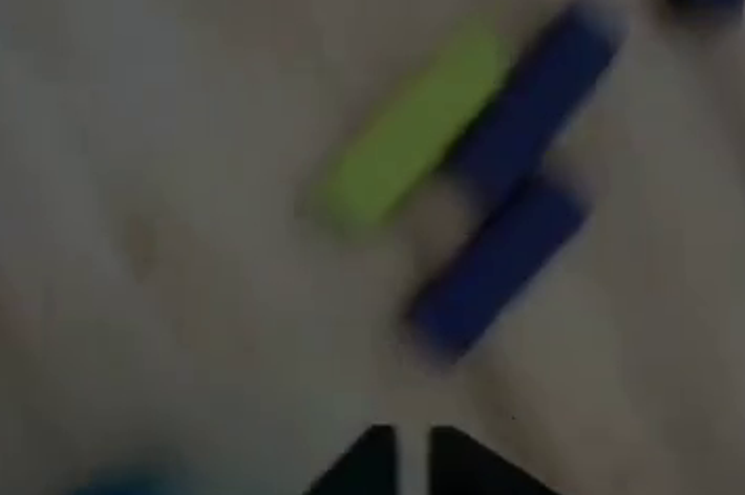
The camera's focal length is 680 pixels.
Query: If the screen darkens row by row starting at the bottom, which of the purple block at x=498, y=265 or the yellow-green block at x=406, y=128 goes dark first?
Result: the purple block
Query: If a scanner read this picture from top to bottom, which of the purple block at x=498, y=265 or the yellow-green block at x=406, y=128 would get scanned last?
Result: the purple block
